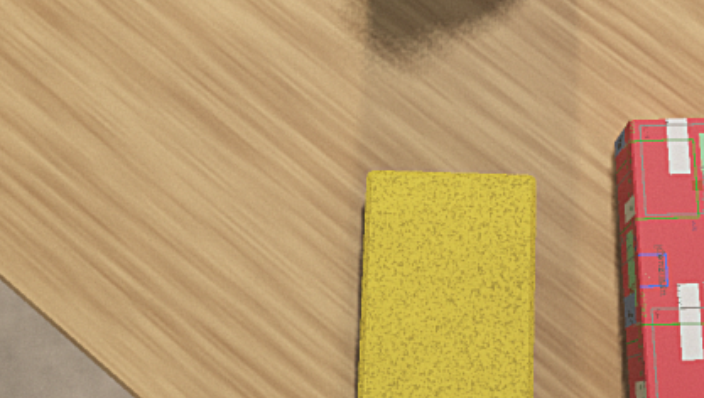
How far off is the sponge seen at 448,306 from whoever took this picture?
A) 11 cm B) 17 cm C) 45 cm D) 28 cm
C) 45 cm
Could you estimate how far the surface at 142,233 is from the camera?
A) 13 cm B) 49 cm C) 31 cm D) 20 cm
B) 49 cm
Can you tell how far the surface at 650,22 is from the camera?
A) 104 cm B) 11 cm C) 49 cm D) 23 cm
C) 49 cm
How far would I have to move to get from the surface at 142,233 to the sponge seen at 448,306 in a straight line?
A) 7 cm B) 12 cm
B) 12 cm
